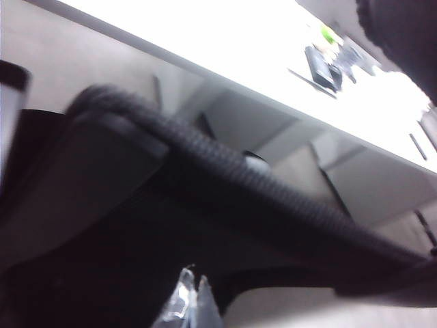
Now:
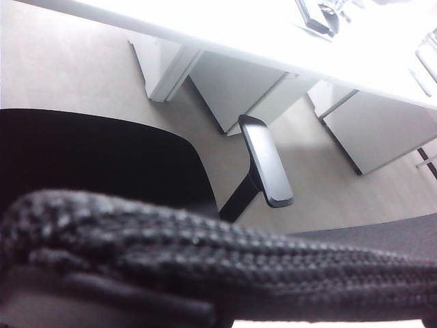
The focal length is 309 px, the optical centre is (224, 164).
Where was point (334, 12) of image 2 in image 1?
[340, 72]
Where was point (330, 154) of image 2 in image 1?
[328, 205]
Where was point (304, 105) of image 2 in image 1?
[309, 155]
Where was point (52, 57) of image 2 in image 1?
[82, 77]
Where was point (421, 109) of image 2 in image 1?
[421, 174]
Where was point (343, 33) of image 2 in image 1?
[347, 91]
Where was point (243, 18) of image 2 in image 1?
[257, 64]
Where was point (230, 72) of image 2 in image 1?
[241, 113]
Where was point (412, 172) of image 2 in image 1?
[410, 239]
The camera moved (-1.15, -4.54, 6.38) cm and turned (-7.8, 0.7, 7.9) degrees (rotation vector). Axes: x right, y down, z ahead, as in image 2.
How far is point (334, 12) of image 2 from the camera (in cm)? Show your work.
Same point in image 1: (340, 72)
Lens distortion: small
Without the rotation = (340, 72) rotated by (7.8, -0.7, -7.9) degrees = (325, 9)
Shift in x = 325 − 334 = -9 px, too small to triangulate
Estimated depth ≈ 94.3 cm
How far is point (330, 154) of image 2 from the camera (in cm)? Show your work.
Same point in image 1: (328, 205)
Lens distortion: small
Without the rotation = (328, 205) rotated by (7.8, -0.7, -7.9) degrees = (325, 149)
Shift in x = 325 − 330 = -5 px, too small to triangulate
Estimated depth ≈ 246.9 cm
